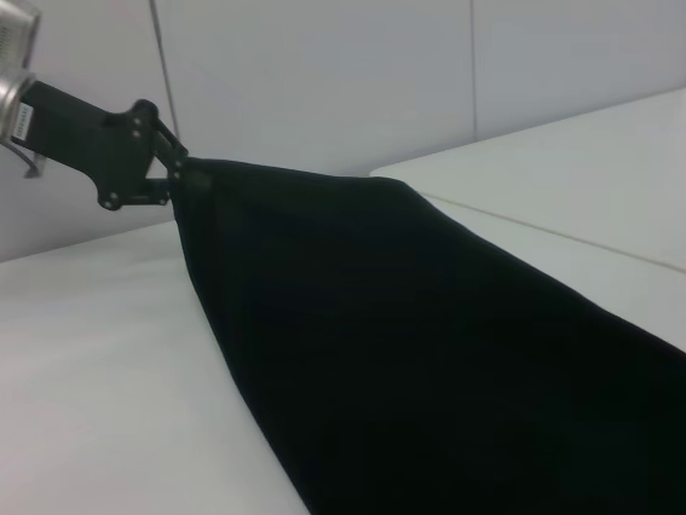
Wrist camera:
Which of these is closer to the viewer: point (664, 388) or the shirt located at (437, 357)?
Point (664, 388) is in front.
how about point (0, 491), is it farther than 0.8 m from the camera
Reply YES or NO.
NO.
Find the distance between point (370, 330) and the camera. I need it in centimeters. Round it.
I'd estimate 45 cm.
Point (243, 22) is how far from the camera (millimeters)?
Approximately 747 mm.
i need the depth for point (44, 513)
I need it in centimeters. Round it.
About 33 cm from the camera.
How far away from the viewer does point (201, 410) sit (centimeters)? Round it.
The depth is 40 cm.
